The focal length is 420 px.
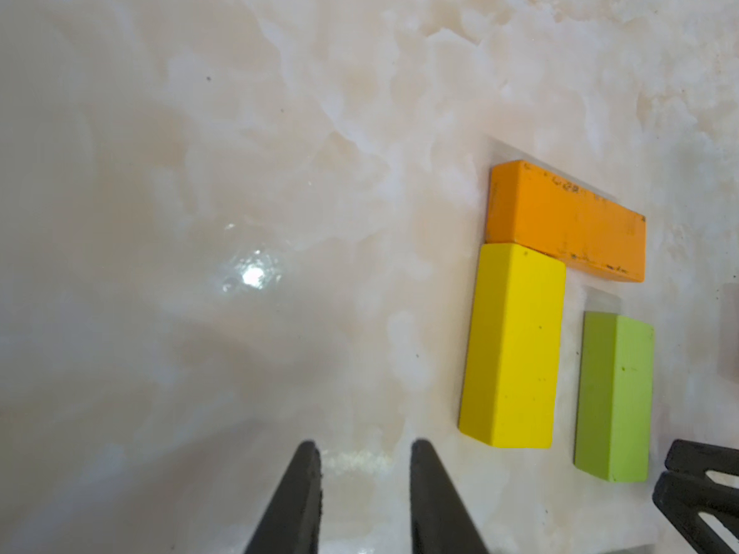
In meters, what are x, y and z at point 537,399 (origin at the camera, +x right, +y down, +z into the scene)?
(0.056, 0.037, 0.145)

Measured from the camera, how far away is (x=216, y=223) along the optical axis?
0.337 feet

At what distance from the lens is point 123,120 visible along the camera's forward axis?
0.09m

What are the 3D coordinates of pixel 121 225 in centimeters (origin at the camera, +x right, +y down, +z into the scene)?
(-5.5, -1.1, 9.2)

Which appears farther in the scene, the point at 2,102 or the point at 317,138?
the point at 317,138

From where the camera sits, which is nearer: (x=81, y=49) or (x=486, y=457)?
(x=81, y=49)

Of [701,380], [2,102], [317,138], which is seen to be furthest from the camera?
[701,380]

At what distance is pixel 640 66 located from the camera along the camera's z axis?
0.703 ft

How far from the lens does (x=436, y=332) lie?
0.14m

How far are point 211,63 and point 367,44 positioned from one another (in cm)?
4.9

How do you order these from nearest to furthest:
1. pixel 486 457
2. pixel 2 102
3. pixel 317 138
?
pixel 2 102 → pixel 317 138 → pixel 486 457

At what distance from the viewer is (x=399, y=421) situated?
0.13 meters

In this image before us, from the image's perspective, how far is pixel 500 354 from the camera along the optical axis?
0.14 m

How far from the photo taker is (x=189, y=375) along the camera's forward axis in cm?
10.1

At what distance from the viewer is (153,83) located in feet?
0.31

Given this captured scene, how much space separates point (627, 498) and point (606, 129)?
16.0 cm

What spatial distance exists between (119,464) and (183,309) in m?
0.03

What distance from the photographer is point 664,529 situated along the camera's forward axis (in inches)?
8.67

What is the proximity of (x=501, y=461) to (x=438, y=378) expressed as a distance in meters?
0.04

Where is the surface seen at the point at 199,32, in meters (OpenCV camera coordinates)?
(-0.042, -0.057, 0.099)

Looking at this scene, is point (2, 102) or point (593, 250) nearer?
point (2, 102)

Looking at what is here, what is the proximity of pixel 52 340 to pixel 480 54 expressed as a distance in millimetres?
153

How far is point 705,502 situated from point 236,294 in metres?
0.20
